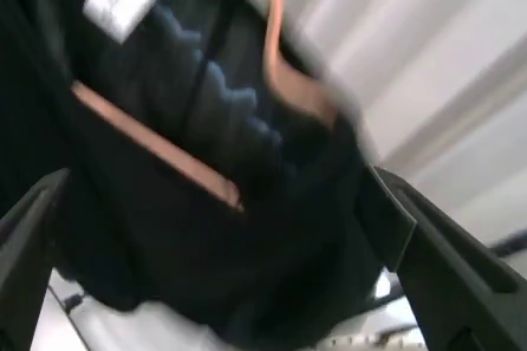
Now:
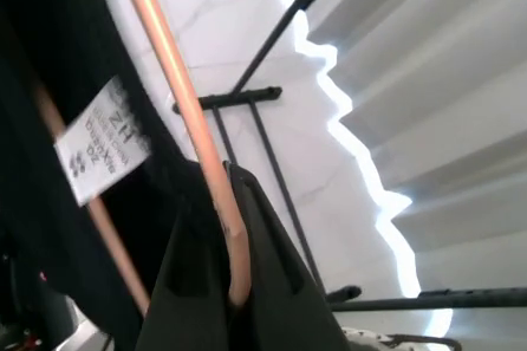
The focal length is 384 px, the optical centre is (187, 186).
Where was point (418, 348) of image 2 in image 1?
[406, 339]
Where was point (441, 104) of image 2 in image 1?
[356, 114]
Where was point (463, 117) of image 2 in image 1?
[378, 121]
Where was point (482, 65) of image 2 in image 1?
[378, 74]
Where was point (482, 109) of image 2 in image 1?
[391, 110]
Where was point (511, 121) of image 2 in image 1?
[416, 114]
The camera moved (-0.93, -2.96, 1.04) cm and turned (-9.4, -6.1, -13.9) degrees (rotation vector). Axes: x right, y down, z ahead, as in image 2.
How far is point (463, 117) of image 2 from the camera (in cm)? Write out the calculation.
Same point in image 1: (378, 121)
Lens distortion: small
With the camera's turn undone = (378, 121) rotated by (9.4, 6.1, 13.9) degrees = (459, 107)
Shift in y = 107 - 117 = -10 px
Pixels from centre = 107 - 186 = -79 px
Depth = (focal length · move down - pixels from centre · move ahead) / shift = (384 · (-2.96) - (-79) · 1.04) / (-10) = (-1136.64 - (-82.16)) / (-10) = -1054.48 / (-10) = 105.4 cm
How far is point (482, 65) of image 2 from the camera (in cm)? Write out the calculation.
Same point in image 1: (378, 74)
Lens distortion: too large to triangulate
Estimated depth ≈ 98.2 cm
